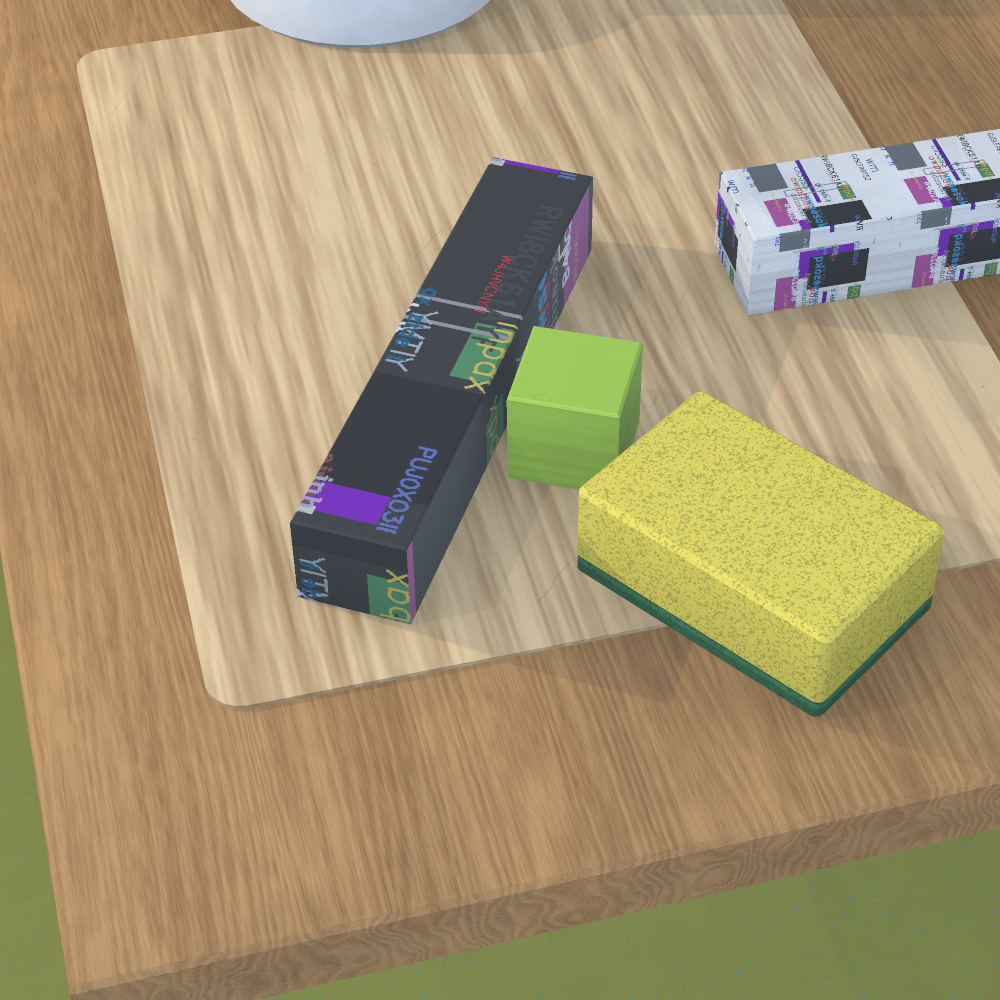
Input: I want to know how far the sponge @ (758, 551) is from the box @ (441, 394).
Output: My estimate is 5.1 inches.
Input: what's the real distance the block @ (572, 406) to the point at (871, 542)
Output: approx 4.5 inches
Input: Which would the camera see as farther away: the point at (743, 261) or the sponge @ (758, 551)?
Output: The farther one is the point at (743, 261).
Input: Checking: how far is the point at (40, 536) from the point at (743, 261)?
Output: It comes to 11.1 inches.
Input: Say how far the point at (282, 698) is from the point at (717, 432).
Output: My estimate is 6.7 inches.
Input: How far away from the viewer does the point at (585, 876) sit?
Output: 27.7 inches or so.
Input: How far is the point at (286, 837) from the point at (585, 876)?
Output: 3.7 inches or so.
